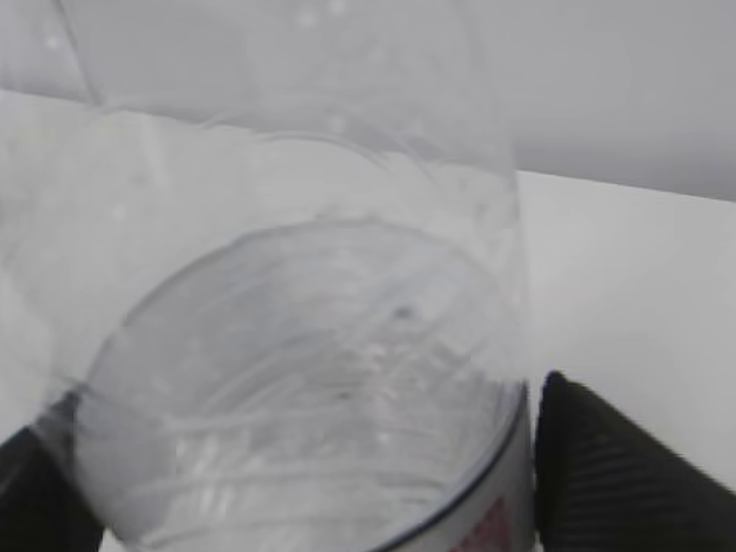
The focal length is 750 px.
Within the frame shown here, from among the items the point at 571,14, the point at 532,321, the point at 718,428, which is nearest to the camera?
the point at 718,428

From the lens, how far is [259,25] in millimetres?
348

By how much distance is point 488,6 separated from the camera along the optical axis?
0.339 metres

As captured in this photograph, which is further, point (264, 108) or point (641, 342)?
point (264, 108)

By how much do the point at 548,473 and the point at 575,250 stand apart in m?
0.204

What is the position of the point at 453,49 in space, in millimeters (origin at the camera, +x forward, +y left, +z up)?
(350, -39, 104)

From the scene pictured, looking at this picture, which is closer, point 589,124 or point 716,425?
point 716,425

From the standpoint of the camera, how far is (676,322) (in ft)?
0.876

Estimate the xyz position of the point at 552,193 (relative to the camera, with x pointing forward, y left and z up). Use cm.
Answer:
(33.6, -8.1, 3.6)

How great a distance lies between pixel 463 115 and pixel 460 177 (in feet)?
0.104

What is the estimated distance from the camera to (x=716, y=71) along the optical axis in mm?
311

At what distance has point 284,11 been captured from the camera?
13.63 inches

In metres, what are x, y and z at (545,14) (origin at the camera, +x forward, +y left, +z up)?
(0.329, -0.076, 0.112)

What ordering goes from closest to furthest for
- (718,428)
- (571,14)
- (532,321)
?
(718,428), (532,321), (571,14)

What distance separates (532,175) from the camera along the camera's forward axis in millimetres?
350

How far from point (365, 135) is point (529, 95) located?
8.0 cm

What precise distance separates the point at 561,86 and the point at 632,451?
0.280 metres

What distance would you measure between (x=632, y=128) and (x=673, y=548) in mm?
289

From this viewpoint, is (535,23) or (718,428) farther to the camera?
(535,23)

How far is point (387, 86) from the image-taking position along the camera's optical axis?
1.132 feet

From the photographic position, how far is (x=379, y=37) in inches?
13.57

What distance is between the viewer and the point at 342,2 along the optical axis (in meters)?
0.344
